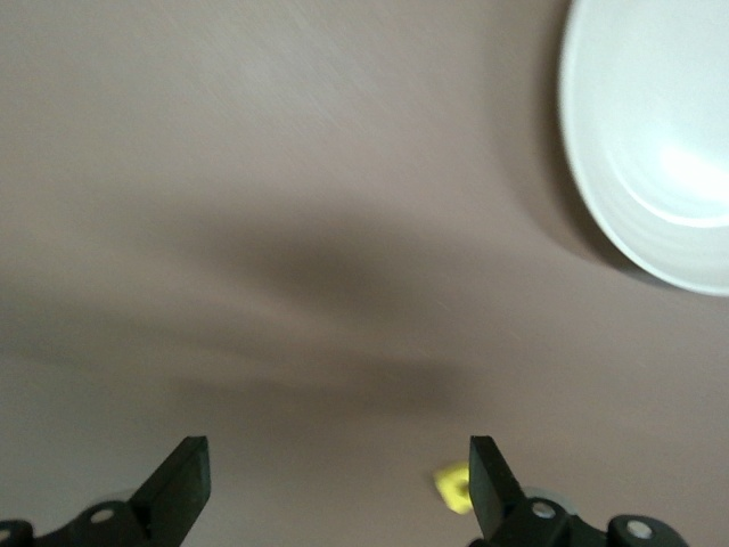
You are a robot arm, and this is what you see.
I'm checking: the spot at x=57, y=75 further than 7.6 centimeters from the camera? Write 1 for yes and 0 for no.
1

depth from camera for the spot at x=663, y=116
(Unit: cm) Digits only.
20.1

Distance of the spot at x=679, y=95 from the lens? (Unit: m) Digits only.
0.199

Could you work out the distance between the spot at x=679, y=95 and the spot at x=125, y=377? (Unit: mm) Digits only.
294

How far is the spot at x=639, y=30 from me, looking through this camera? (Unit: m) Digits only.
0.189

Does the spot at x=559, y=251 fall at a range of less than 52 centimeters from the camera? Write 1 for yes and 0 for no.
1

